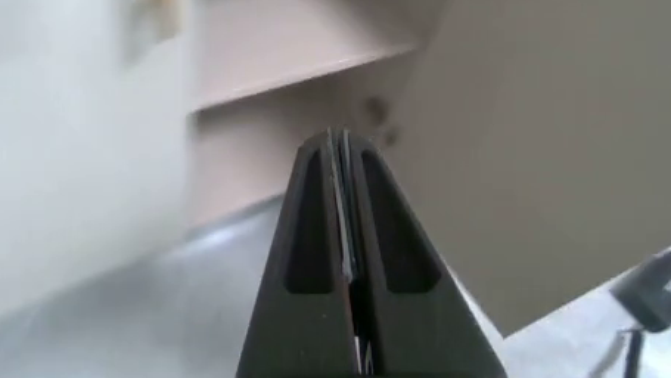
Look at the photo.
Looking through the camera, the surface at <512, 64> is about 61 centimetres away.
Measured in 3D, the distance from the surface at <108, 251> to the surface at <512, 64> is 58 centimetres.
Relative to the camera, the surface at <404, 154> sits at a depth of 82 centimetres.
